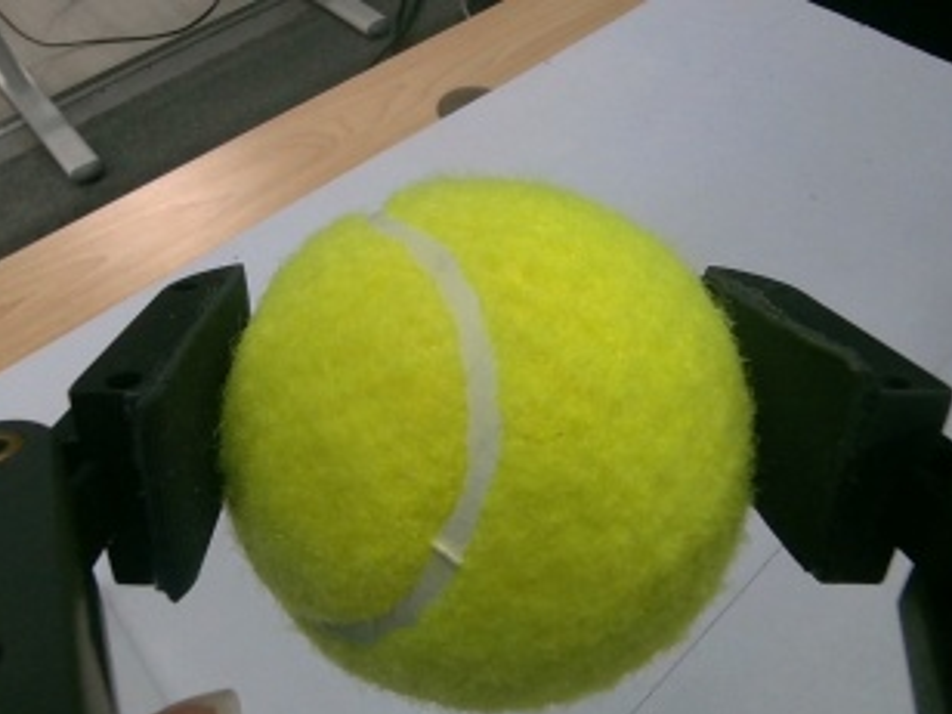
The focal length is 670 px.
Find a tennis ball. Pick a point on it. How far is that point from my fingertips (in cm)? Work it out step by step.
Where the fingertips would meet: at (459, 342), depth ≈ 10.8 cm
Tennis ball: at (486, 425), depth ≈ 7.3 cm
Ahead = object depth − fingertip depth = 7.3 − 10.8 = -3.5 cm
Right of the fingertips ≈ 0.1 cm
Down from the fingertips ≈ 1.0 cm
Total distance = √(ahead² + right² + down²) = √((-3.5)² + 0.1² + 1.0²) = 3.6 cm
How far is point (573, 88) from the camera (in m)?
0.44
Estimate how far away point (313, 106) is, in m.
0.47
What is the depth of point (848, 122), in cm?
42.1
